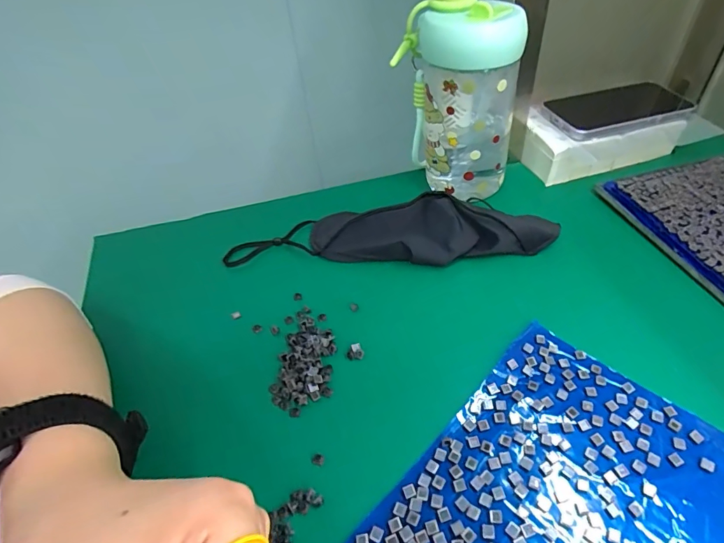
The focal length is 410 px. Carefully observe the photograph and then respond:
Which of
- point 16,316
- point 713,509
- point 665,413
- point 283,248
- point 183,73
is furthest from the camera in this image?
point 183,73

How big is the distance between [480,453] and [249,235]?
27.7 cm

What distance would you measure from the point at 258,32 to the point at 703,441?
54.3 centimetres

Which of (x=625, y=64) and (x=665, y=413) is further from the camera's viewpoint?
(x=625, y=64)

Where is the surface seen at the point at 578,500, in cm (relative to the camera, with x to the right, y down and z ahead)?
(11.9, 12.5, 21.2)

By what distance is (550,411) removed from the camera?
0.810 feet

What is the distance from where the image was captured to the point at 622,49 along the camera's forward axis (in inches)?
16.68

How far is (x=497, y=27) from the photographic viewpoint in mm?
298

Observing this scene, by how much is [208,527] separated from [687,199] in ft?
1.476

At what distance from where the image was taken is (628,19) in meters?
0.398

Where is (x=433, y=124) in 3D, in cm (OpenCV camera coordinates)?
(6.6, -13.3, 36.4)

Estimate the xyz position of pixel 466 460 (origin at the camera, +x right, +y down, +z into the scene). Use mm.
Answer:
(62, 110, 234)

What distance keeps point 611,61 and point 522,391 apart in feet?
1.308

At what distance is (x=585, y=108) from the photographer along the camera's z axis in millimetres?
443

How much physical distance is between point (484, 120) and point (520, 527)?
332mm

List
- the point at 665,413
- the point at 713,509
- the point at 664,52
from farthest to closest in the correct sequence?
the point at 664,52
the point at 665,413
the point at 713,509

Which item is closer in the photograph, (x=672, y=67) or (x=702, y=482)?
(x=702, y=482)

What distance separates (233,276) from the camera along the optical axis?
0.377 m

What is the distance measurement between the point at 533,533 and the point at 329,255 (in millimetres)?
251

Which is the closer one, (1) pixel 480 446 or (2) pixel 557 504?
(2) pixel 557 504

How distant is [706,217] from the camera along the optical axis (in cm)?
33.9

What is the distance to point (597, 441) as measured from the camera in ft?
0.756

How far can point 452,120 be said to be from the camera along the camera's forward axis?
14.85 inches
